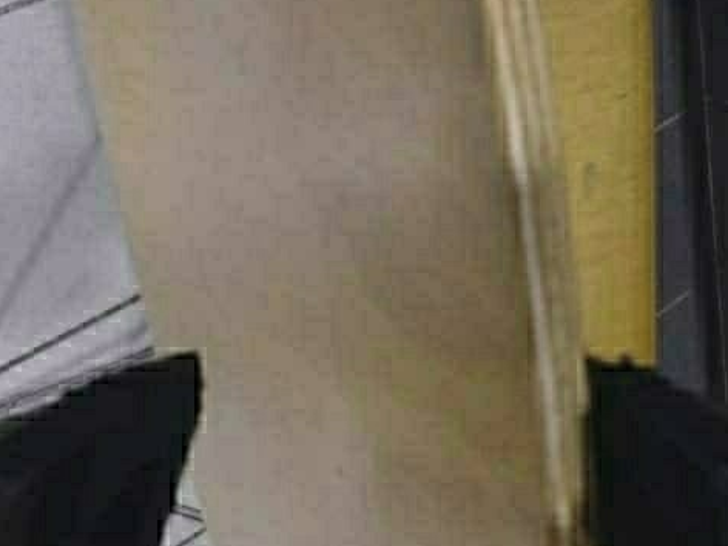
The camera sees pixel x=0, y=201 at a depth of 81.4cm.
In this image, the depth of pixel x=26, y=65 is roughly 80.4cm.
Going straight from pixel x=47, y=67 to pixel x=19, y=235 covers 13.2cm.
The camera is separated from pixel x=47, y=67 by 80.0cm.
Pixel x=2, y=230 sits 81.8cm from the camera.
From the lens, pixel x=28, y=37 is about 79.8cm away.
The depth of pixel x=19, y=235 is 82.0cm.
The z-distance from the camera to pixel x=82, y=286 is 85.2cm.
